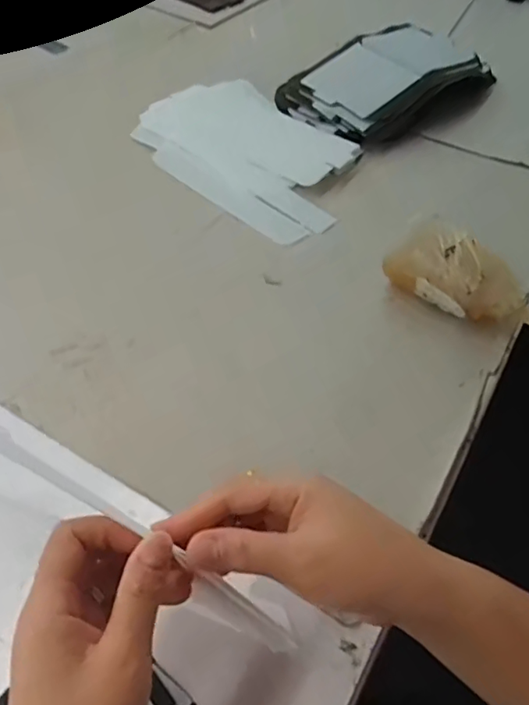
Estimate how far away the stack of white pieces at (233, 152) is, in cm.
61.1
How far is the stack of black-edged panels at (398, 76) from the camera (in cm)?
67.9
